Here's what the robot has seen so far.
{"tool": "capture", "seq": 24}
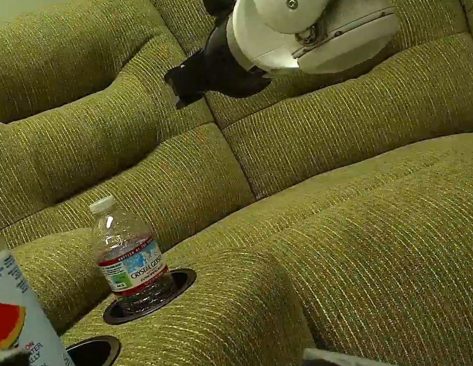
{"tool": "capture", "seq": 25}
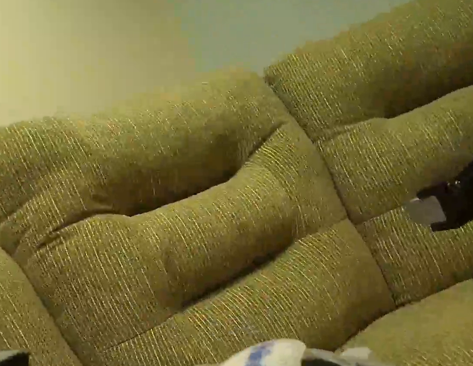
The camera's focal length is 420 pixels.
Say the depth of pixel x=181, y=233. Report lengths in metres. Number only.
0.772
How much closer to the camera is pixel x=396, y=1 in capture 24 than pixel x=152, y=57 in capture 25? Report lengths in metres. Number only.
0.698
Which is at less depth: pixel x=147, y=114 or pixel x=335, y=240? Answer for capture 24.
pixel x=335, y=240
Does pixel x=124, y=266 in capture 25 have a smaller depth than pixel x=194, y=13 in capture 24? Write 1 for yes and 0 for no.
1
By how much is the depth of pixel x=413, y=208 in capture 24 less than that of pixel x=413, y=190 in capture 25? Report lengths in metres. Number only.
0.389
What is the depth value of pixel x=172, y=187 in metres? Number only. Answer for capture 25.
0.860
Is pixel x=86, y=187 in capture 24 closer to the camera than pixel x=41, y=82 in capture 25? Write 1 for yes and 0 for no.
1
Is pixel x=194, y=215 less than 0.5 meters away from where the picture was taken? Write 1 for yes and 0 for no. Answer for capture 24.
0
